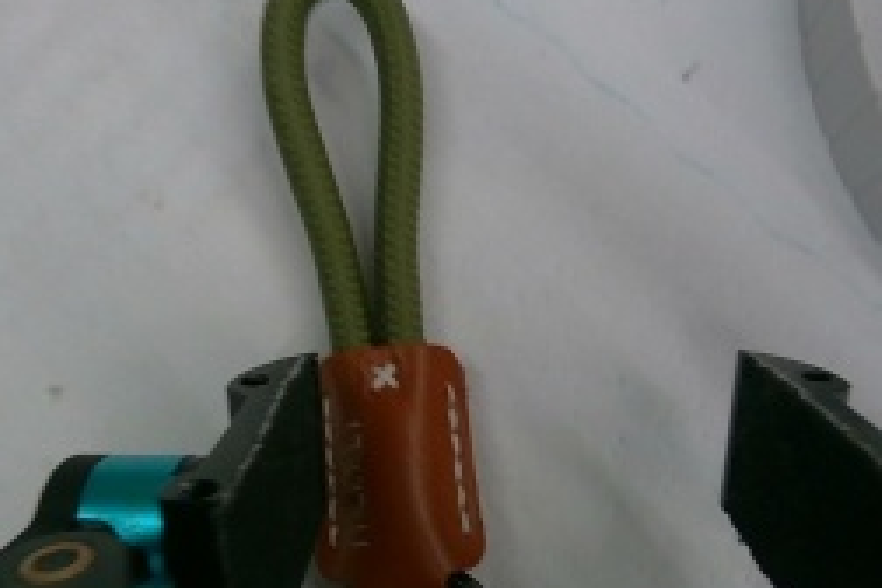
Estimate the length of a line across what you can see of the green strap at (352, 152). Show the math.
True size ≈ 2.2 cm
Endpoints: (286, 159), (422, 145)
Size in the image = √((422 - 286)² + (159 - 145)²) = 137 px
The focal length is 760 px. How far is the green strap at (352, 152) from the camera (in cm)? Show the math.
Distance from the camera = focal length · true size / size in the image = 760 · 2.2 / 137 = 12.2 cm
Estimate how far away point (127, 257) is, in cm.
12.6
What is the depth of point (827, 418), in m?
0.073
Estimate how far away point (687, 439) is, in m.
0.117
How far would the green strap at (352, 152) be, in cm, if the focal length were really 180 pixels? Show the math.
Distance from the camera = focal length · true size / size in the image = 180 · 2.2 / 137 = 2.9 cm
